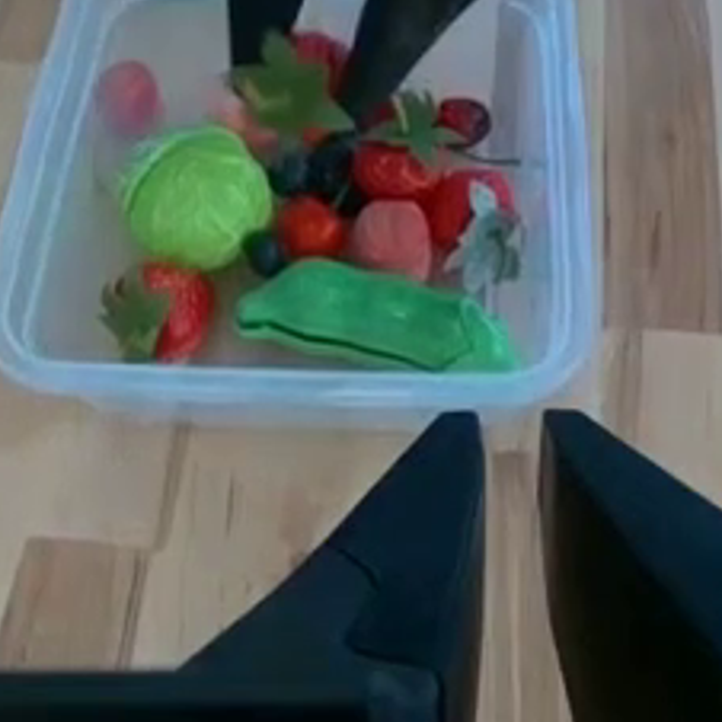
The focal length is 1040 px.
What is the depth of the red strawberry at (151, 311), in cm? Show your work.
Actual size ≈ 3.7 cm
Endpoints: (103, 311), (212, 311)
Apparent size = 212 - 103 = 109 px
Distance = focal length · actual size / apparent size = 1040 · 3.7 / 109 = 35.3 cm
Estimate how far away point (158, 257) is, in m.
0.349
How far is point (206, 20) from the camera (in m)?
0.415
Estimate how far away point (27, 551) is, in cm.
31.7
